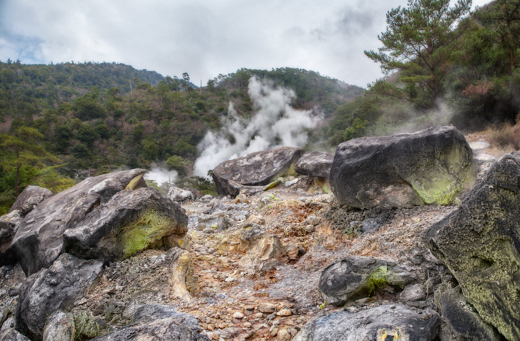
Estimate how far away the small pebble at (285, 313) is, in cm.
262.9
